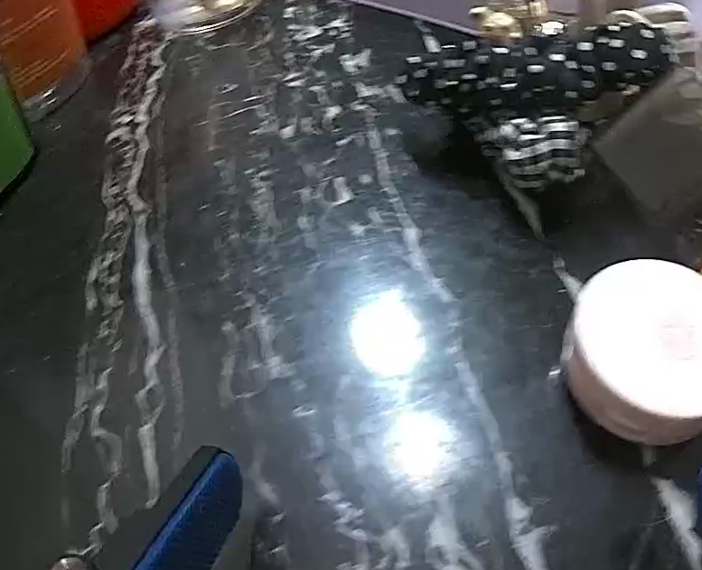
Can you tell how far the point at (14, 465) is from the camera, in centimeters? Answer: 14.1
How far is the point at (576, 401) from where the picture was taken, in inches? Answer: 5.4
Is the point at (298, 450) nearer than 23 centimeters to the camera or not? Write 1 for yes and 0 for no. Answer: 1
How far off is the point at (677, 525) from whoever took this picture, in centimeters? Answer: 11.1
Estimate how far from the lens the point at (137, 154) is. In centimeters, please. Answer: 22.8
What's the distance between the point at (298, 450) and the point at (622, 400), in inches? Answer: 3.2
